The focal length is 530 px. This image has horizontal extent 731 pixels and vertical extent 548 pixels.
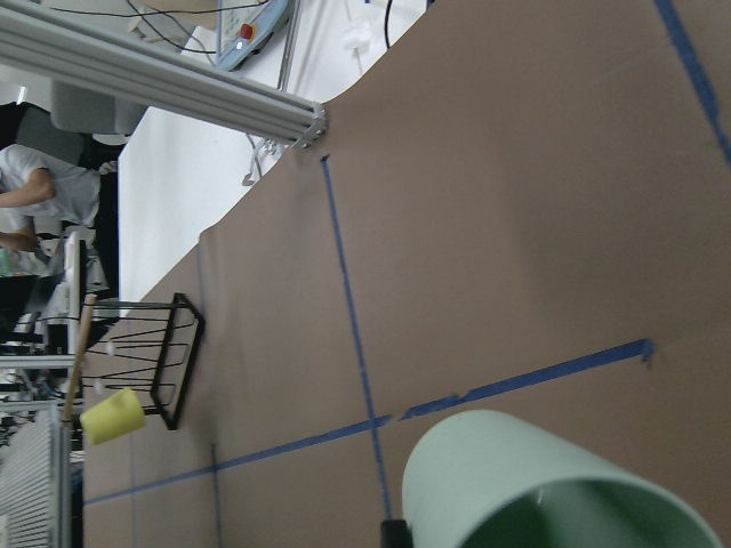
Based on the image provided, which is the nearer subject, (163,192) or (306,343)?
(306,343)

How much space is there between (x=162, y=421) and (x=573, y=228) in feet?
2.94

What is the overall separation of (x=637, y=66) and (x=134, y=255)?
1.51m

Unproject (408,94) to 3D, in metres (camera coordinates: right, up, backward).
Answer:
(0.045, 0.196, -0.580)

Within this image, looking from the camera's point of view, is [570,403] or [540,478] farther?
[570,403]

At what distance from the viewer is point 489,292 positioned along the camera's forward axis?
1.558 ft

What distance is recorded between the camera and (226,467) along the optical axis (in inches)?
32.29

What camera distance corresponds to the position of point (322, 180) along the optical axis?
2.263 ft

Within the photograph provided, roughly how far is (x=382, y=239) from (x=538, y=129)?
0.21 metres

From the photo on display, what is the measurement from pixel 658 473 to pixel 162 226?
1.34m

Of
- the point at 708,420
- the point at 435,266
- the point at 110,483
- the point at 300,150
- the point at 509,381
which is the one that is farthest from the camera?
the point at 110,483

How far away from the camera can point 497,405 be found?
457mm

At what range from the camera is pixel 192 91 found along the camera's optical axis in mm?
593

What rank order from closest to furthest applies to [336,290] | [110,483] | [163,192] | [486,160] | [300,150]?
[486,160], [336,290], [300,150], [110,483], [163,192]

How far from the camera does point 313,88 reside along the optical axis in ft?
2.90

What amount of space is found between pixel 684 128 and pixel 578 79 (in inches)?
3.87

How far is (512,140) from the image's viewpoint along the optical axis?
472 mm

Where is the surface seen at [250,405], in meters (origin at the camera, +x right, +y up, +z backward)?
(-0.172, -0.198, -0.782)

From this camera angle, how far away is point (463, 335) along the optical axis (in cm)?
49.3

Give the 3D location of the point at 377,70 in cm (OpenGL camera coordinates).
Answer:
(1.2, 23.8, -62.3)

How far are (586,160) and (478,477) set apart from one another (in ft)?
1.20

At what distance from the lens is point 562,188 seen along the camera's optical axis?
0.43 metres

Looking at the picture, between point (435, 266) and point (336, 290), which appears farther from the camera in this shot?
point (336, 290)
